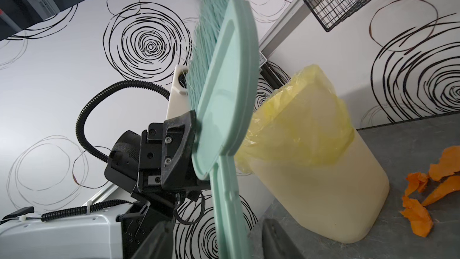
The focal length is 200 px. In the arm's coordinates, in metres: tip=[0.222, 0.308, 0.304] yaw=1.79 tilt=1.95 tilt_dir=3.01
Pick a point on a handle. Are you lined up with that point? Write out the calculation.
Handle: at (231, 200)
Going straight down, the gripper lands at: (214, 230)
Error right in the picture ~ 0.015 m
Error up in the picture ~ -0.005 m, ignoring height (the point only appears above the landing spot because of the viewpoint)
Picture right, in the arm's axes = (cos(yaw), sin(yaw)) = (cos(1.79), sin(1.79)) = (-0.217, 0.976)
Picture up, in the arm's axes = (-sin(yaw), cos(yaw)) = (-0.976, -0.217)
Move = error right * picture right + error up * picture up = 0.015 * (-0.217, 0.976) + (-0.005) * (-0.976, -0.217) = (0.002, 0.016) m
Target = tip + move = (0.222, 0.308) + (0.002, 0.016) = (0.224, 0.324) m
Length of the move = sqrt(0.002**2 + 0.016**2) = 0.016 m
Lined up (within 0.02 m)? 0.016 < 0.02, so yes
